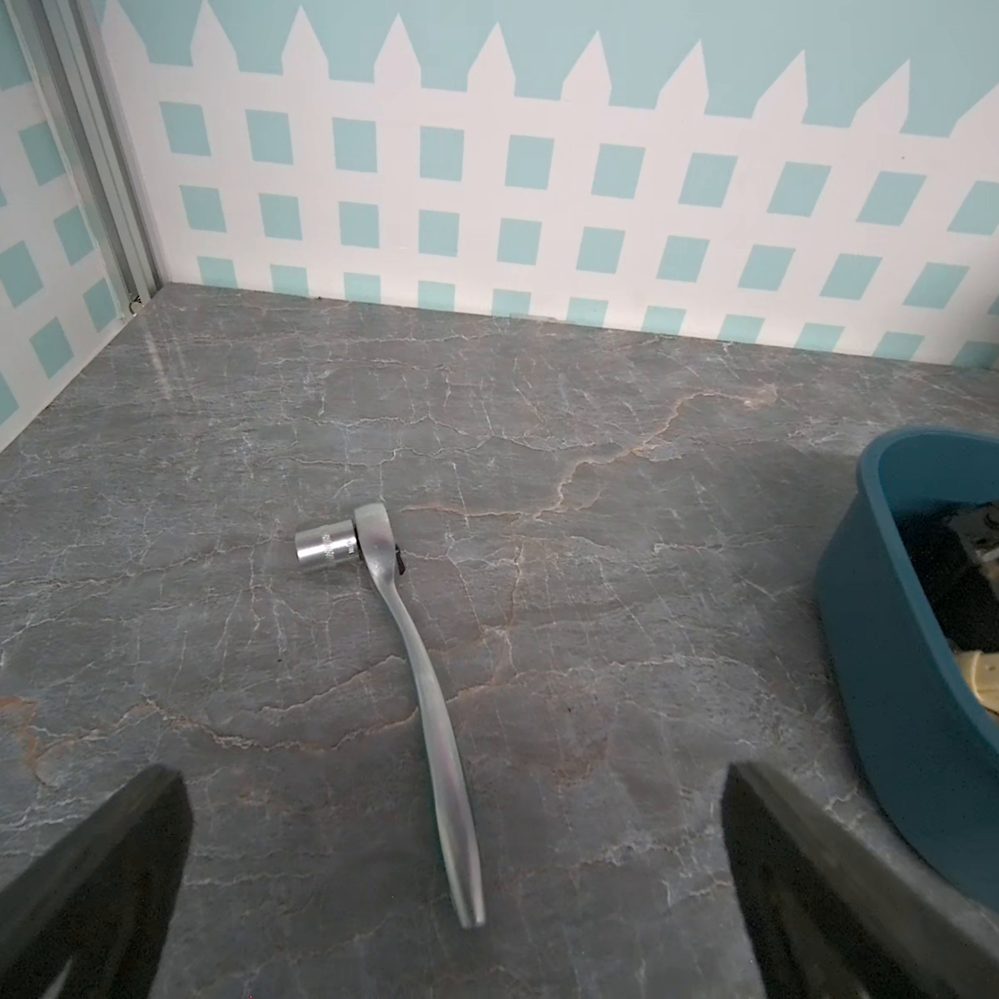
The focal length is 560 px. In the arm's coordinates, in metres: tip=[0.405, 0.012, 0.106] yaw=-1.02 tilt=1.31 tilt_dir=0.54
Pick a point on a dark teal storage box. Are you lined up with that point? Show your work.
Dark teal storage box: pixel (986, 830)
Spot straight below the gripper: (433, 941)
Gap right in the picture: about 0.156 m
Gap up in the picture: about 0.019 m
Picture right, in the arm's axes = (cos(yaw), sin(yaw)) = (cos(-1.02), sin(-1.02)) = (0.523, -0.852)
Picture up, in the arm's axes = (-sin(yaw), cos(yaw)) = (0.852, 0.523)
Move = gap right * picture right + gap up * picture up = 0.156 * (0.523, -0.852) + 0.019 * (0.852, 0.523) = (0.098, -0.123) m
Goal = tip + move = (0.405, 0.012) + (0.098, -0.123) = (0.503, -0.111) m
Length of the move = sqrt(0.098^2 + (-0.123)^2) = 0.157 m
Lined up (within 0.02 m)? 0.157 >= 0.02, so no
